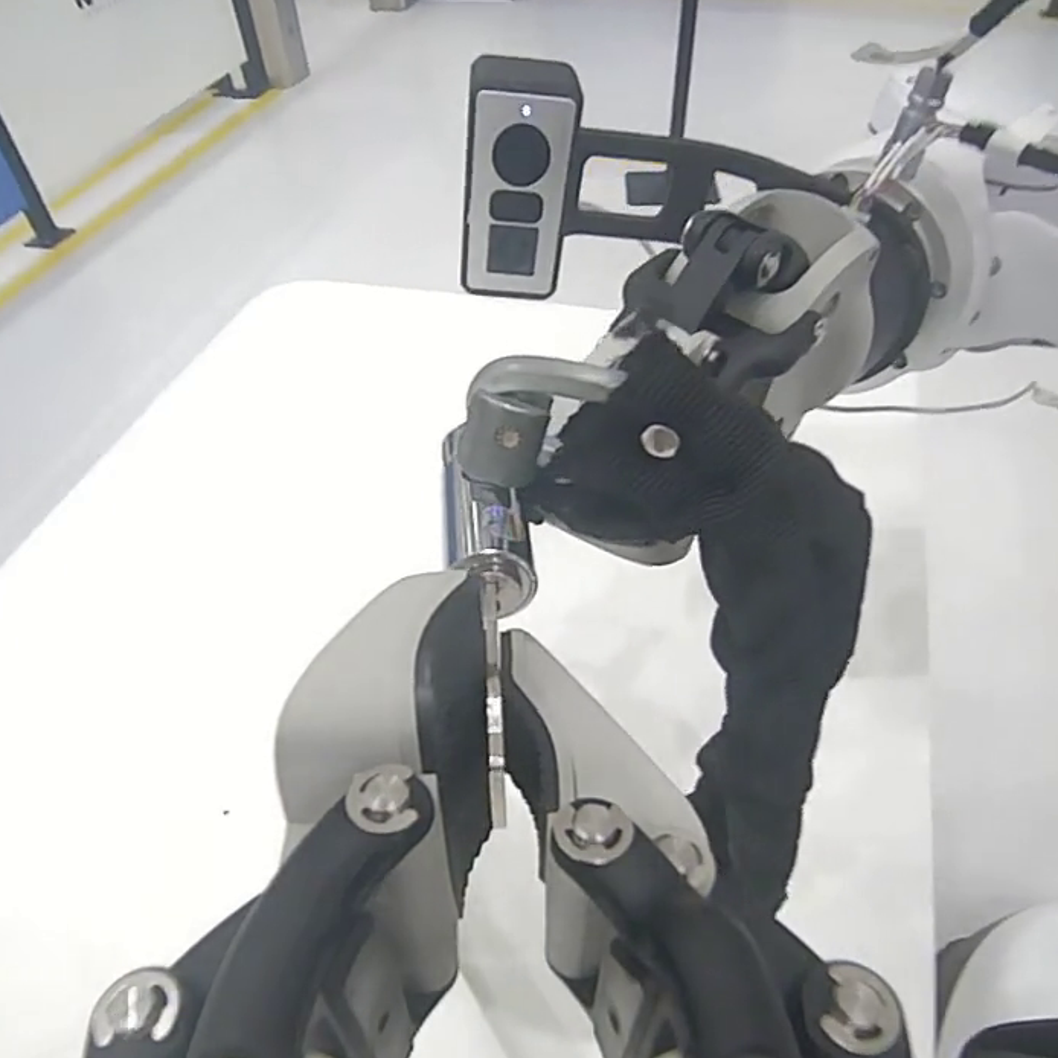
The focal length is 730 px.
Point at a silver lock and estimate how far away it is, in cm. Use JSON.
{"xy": [499, 467], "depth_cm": 15.0}
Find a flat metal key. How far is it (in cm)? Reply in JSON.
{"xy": [494, 695], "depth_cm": 11.6}
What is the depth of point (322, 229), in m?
2.457
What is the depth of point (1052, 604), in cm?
134.0
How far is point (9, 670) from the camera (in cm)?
43.8
